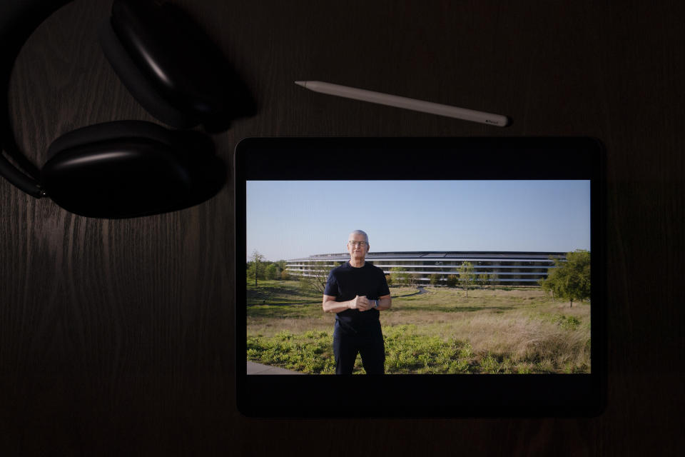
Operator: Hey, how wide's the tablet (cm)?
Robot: 26.2
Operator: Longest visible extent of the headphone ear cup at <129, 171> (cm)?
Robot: 12.5
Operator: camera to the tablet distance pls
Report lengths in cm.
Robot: 33.7
